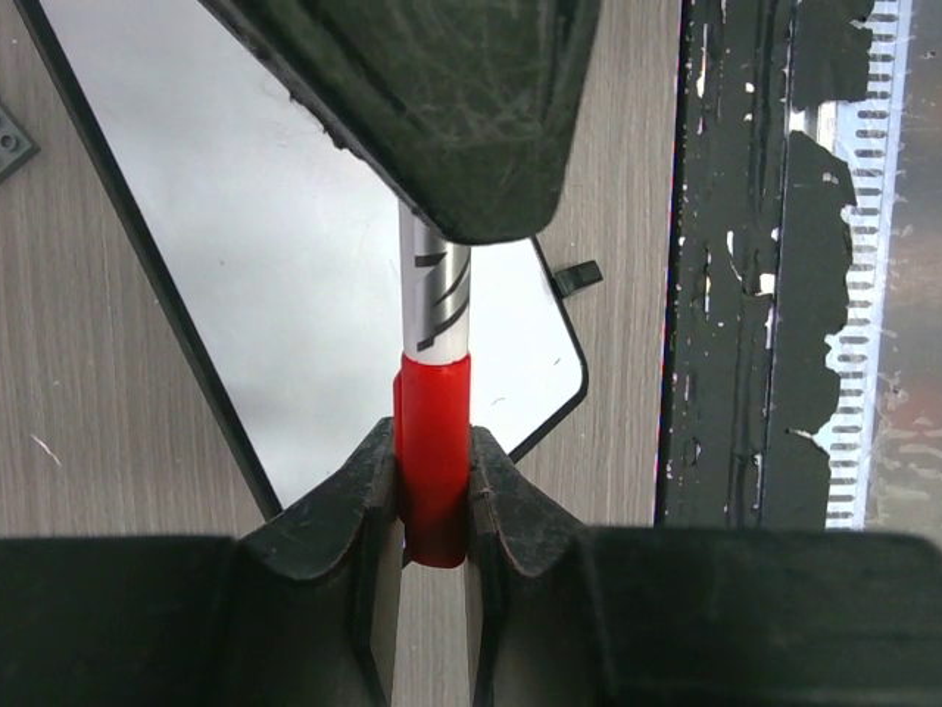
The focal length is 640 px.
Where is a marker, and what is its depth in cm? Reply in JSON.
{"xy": [434, 376], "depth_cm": 9.6}
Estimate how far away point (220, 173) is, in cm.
21.5
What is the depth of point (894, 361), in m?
0.386
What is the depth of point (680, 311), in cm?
38.3
